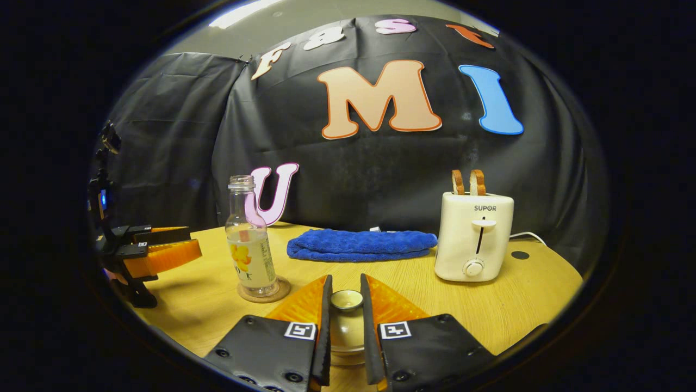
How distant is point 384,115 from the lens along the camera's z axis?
1.542 feet

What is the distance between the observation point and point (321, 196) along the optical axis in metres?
0.64

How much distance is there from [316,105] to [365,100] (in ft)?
0.61

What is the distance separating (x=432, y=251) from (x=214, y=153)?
1.26 meters

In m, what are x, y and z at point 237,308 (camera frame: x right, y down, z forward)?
(-0.160, 0.176, 0.164)

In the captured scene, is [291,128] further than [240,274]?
Yes

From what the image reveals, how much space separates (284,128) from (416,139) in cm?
51.1

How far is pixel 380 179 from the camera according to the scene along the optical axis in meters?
0.54

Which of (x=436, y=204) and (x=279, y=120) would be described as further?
(x=279, y=120)

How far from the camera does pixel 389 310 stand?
8.3 centimetres

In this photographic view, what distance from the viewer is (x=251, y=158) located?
2.427ft

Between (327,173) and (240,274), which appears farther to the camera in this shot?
(327,173)

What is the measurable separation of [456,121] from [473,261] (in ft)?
1.41

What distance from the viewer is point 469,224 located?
221 mm

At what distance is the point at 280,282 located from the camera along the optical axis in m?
0.26

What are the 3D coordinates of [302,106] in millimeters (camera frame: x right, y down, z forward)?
(-183, -416, 573)

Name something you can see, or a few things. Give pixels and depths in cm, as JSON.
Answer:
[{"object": "teacup lid", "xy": [346, 299], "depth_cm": 10.9}]

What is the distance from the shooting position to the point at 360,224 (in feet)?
2.01
